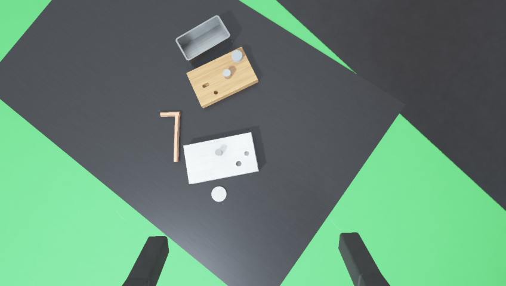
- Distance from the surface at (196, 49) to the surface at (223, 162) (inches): 8
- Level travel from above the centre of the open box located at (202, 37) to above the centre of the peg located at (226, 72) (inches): 3
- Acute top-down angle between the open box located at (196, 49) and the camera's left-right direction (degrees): 30
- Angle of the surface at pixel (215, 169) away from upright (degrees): 90
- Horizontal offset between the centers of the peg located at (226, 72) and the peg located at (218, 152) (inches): 5
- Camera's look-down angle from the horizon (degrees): 80
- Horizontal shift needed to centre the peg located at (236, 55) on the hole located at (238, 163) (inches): 7
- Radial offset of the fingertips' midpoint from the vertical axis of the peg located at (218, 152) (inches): 4
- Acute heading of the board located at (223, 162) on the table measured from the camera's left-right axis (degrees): 11
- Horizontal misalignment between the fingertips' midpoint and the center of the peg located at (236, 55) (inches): 9
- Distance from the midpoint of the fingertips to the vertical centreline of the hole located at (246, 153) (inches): 3
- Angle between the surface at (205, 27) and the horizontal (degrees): 90
